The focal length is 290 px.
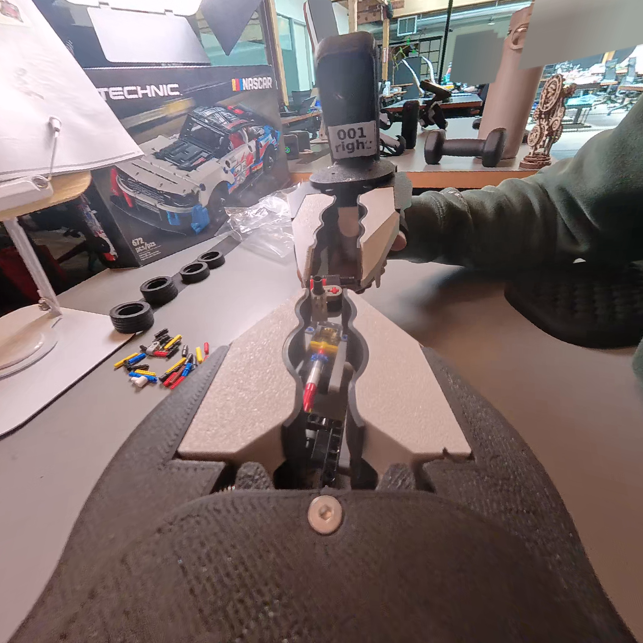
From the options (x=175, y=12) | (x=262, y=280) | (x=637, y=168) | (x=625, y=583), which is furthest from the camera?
(x=175, y=12)

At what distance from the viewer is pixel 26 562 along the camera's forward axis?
0.180m

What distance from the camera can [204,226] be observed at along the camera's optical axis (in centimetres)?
55.9

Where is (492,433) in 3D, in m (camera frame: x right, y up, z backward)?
(0.041, -0.027, -0.068)

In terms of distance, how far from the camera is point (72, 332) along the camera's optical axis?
14.19 inches

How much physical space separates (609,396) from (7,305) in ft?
7.556

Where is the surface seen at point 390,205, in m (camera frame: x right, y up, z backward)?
(0.047, 0.079, -0.193)

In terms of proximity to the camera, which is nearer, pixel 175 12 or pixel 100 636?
pixel 100 636

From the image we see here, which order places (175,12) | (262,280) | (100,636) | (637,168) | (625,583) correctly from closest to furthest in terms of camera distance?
(100,636) → (625,583) → (637,168) → (262,280) → (175,12)

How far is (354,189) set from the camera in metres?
0.228

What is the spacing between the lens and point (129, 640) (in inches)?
1.52

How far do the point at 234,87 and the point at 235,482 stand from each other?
2.143ft

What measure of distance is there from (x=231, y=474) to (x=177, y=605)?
23 mm

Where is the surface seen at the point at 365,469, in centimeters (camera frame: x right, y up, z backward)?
(3.0, -10.1, -19.6)

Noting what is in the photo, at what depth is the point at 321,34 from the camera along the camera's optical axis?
0.908 meters

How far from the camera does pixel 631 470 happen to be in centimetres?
18.6

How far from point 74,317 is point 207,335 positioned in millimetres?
202

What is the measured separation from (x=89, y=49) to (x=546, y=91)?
74.0cm

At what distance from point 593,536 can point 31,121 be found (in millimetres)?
574

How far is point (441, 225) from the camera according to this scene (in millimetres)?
319

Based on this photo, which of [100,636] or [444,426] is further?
[444,426]

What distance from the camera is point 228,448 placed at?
65mm

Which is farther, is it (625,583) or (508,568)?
(625,583)
